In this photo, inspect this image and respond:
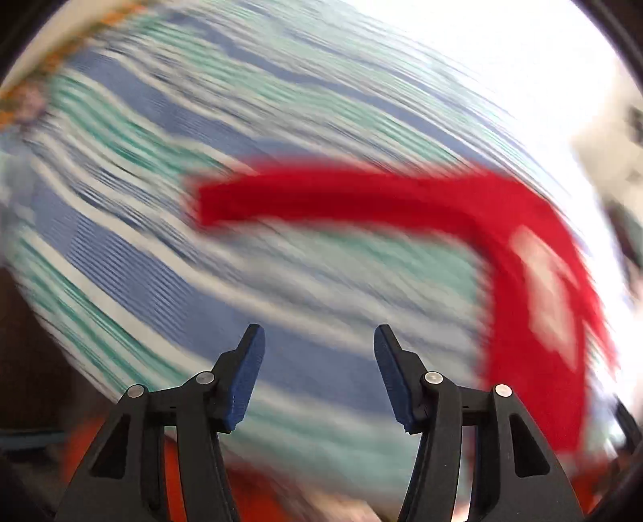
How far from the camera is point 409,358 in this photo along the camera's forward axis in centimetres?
8.5

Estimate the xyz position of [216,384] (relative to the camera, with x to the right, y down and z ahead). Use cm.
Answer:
(-3.5, 3.9, 7.0)

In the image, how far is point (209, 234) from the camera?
0.216 meters

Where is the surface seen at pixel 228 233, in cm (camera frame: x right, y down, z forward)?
(-8.7, -3.2, 22.0)

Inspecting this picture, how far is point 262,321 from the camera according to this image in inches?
7.68

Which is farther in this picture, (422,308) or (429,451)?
(422,308)

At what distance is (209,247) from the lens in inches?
8.31

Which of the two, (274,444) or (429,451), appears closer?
(429,451)

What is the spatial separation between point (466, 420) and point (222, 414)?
0.077 metres

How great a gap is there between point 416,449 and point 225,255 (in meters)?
0.250

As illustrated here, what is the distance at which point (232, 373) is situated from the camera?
3.02 inches

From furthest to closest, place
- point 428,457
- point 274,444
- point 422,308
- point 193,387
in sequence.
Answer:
point 422,308, point 274,444, point 193,387, point 428,457

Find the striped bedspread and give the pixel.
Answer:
(168,282)

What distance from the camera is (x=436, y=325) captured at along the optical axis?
22.6cm

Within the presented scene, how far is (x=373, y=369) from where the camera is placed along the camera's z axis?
7.72 inches

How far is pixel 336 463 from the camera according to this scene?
6.14 inches

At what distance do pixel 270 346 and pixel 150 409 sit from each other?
0.442 feet

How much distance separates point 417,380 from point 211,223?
0.217 meters
